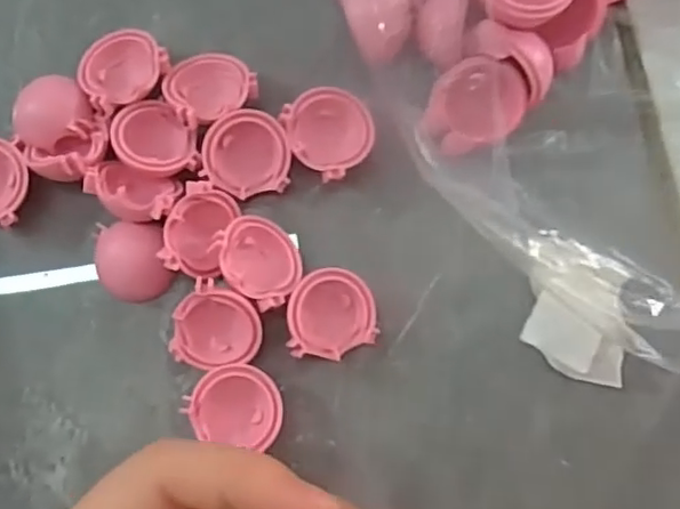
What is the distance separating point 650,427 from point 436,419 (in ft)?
0.233

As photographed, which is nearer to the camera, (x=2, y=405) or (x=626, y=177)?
(x=2, y=405)

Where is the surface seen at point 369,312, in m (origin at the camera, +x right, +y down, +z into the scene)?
(0.009, 0.019, 0.230)

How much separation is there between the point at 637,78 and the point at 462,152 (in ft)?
0.241

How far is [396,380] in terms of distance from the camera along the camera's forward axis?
9.38 inches

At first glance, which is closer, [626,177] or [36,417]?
[36,417]

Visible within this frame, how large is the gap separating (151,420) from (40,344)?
0.048 metres

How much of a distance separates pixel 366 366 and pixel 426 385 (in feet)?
0.069

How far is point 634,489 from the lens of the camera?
241 millimetres

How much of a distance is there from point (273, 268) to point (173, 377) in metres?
0.052

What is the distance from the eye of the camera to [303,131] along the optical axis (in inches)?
9.28

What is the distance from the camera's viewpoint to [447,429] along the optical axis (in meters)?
0.238

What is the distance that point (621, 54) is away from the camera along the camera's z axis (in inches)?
10.29

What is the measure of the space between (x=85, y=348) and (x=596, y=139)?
196 mm

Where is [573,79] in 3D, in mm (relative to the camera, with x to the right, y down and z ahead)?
(83, -63, 258)

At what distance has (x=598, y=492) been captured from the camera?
23.9 cm

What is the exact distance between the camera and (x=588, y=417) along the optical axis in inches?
9.53

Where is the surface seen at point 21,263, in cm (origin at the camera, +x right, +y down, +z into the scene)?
(-11.6, 0.3, 23.6)

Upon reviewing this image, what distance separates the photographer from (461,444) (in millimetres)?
238

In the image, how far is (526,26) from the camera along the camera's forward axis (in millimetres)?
230

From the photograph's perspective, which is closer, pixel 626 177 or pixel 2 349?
pixel 2 349
